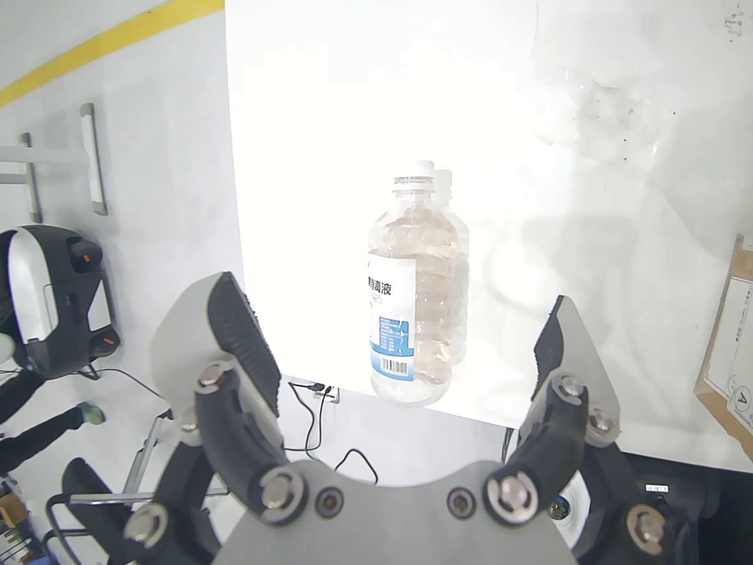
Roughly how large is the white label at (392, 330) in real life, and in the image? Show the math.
Physical size ≈ 8.7 cm
Opposite edges: (392, 258), (392, 377)
Apparent size = 377 - 258 = 119 px
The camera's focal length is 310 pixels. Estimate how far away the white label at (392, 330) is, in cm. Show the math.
Distance = focal length · physical size / apparent size = 310 · 8.7 / 119 = 22.7 cm
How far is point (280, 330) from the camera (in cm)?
34.1
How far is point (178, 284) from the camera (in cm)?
125.3
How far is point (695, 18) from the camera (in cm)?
17.0
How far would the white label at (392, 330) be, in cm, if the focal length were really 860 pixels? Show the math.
Distance = focal length · physical size / apparent size = 860 · 8.7 / 119 = 62.9 cm
